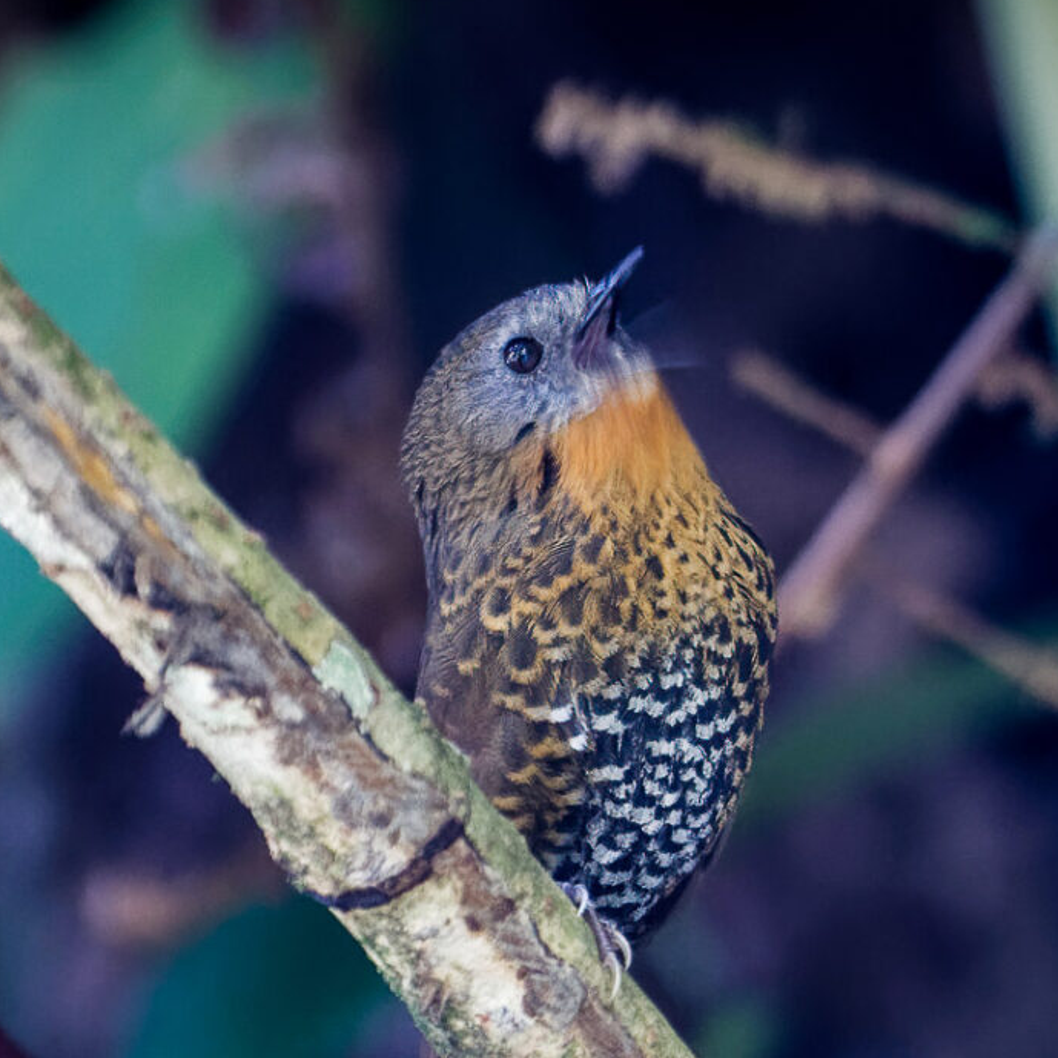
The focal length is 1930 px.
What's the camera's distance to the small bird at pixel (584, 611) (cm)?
21.6 centimeters
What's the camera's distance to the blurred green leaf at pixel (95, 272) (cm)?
28.8 centimeters
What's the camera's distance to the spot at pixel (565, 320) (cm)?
20.2 centimeters
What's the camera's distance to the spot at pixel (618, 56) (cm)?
38.8 centimeters
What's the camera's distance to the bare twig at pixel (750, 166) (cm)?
22.1 centimeters
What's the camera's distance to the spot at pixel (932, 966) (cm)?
41.3 centimeters
